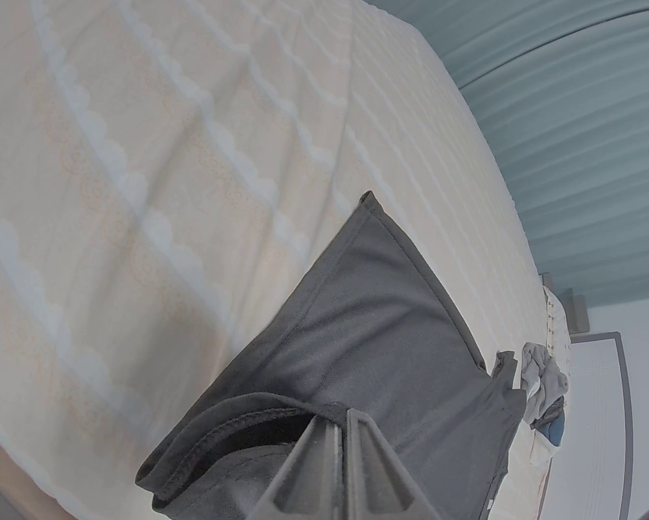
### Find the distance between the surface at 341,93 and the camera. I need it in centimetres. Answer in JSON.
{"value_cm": 27.5}

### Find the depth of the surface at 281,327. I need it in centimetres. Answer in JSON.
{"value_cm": 16.1}

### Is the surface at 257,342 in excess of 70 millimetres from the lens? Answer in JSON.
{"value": true}

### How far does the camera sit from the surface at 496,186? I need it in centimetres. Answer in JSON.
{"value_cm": 78.8}

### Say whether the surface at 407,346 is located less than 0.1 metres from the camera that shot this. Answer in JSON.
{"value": false}

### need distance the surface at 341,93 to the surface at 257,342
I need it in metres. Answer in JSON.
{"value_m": 0.286}

